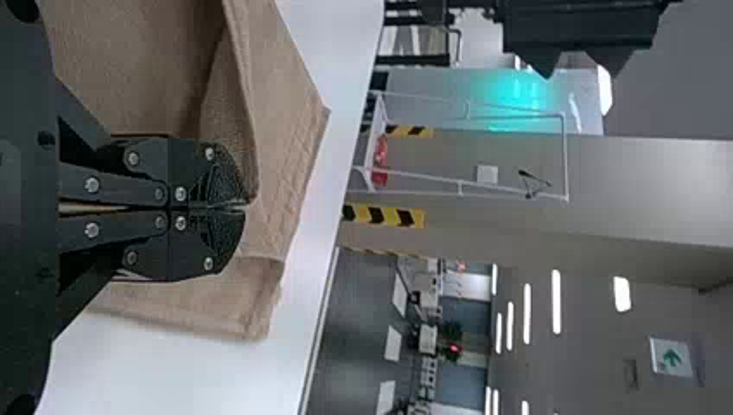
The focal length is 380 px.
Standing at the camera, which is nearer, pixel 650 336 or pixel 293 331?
pixel 293 331

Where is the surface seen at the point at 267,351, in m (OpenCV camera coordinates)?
(-0.128, 0.177, 0.455)

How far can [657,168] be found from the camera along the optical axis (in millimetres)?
2161

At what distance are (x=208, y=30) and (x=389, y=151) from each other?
7.468 ft

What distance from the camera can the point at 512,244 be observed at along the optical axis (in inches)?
95.05

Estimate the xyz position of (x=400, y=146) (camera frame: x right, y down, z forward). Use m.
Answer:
(0.190, -0.406, 2.549)

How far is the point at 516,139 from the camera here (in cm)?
241.5

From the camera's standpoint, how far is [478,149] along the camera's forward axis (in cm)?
243.5

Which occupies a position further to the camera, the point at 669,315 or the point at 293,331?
the point at 669,315

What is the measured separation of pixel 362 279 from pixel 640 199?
9.600 ft

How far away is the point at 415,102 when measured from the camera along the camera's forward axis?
271.2 centimetres

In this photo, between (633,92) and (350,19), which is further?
(633,92)

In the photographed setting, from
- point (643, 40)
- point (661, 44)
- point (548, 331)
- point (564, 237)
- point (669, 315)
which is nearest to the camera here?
point (643, 40)

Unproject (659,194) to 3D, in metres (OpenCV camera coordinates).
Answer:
(1.620, -0.065, 2.097)

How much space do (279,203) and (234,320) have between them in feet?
0.464

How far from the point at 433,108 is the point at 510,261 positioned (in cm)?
125.4

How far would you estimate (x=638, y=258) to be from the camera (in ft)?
7.404

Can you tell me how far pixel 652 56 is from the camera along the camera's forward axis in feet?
11.930

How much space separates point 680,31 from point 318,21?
424.4cm

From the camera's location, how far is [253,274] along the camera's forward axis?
0.389 meters

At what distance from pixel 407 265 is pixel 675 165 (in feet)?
18.732

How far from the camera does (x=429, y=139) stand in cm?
253.1

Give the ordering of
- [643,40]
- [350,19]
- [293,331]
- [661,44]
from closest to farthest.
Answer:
[293,331] → [350,19] → [643,40] → [661,44]
